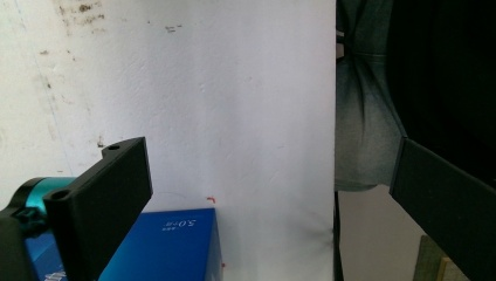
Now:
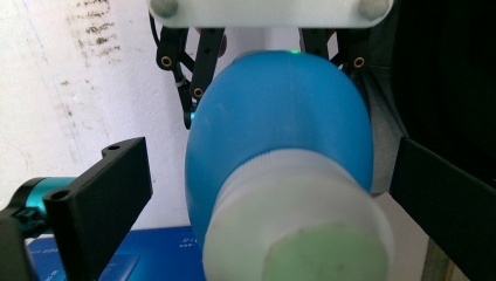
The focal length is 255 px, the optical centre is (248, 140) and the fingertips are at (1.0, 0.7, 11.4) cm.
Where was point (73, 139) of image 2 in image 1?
[51, 114]
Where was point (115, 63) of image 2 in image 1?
[99, 33]
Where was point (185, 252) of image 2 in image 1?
[168, 235]
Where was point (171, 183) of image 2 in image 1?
[156, 164]
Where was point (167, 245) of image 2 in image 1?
[149, 229]
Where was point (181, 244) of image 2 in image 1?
[164, 227]
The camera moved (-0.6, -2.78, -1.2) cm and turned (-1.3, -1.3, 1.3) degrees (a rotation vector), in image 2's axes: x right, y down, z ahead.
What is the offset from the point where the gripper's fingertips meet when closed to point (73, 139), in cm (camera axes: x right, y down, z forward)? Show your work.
In image 1: (51, 114)
Lens distortion: small
Without the rotation = (51, 114) rotated by (1.3, 1.3, -1.3) degrees = (59, 113)
Shift in y = 113 − 139 = -26 px
Pixels from centre = 113 − 140 = -27 px
Depth = (focal length × move down − pixels from centre × move ahead) ÷ shift = (255 × (-2.78) − (-27) × (-1.2)) ÷ (-26) = (-708.9 − 32.4) ÷ (-26) = -741.3 ÷ (-26) = 28.5 cm
Right of the camera ≈ -19.8 cm
Down from the camera ≈ -0.1 cm
From the fingertips = (right, down, depth) − fingertips = (-19.8, -0.1, 28.5) − (1.0, 0.7, 11.4) = (-20.8, -0.8, 17.1) cm
Between the fingers? no
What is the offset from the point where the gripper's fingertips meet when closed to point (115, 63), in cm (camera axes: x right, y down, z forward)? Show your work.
In image 1: (99, 33)
Lens distortion: small
Without the rotation = (99, 33) rotated by (1.3, 1.3, -1.3) degrees = (103, 31)
Shift in y = 31 − 63 = -32 px
Pixels from centre = 31 − 140 = -109 px
Depth = (focal length × move down − pixels from centre × move ahead) ÷ shift = (255 × (-2.78) − (-109) × (-1.2)) ÷ (-32) = (-708.9 − 130.8) ÷ (-32) = -839.7 ÷ (-32) = 26.2 cm
Right of the camera ≈ -13.8 cm
Down from the camera ≈ -8.0 cm
From the fingertips = (right, down, depth) − fingertips = (-13.8, -8.0, 26.2) − (1.0, 0.7, 11.4) = (-14.8, -8.7, 14.8) cm
Between the fingers? no
